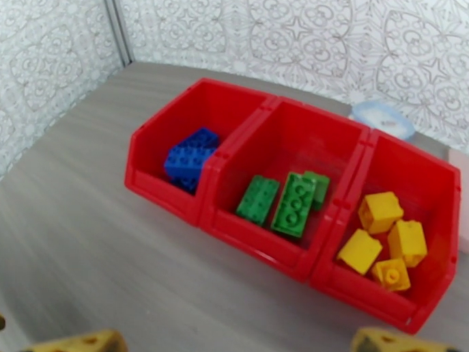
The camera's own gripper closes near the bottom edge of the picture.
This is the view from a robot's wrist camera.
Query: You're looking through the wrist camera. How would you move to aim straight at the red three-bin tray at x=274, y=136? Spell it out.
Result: right by four centimetres and up by zero centimetres
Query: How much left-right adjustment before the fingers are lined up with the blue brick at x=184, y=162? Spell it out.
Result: left by seven centimetres
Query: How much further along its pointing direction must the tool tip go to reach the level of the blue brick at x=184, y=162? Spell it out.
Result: twenty-five centimetres
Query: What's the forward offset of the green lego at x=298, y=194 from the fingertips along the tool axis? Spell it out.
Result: twenty-one centimetres
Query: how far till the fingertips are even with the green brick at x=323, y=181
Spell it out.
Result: twenty-four centimetres
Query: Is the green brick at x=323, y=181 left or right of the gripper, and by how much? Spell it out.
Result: right by nine centimetres
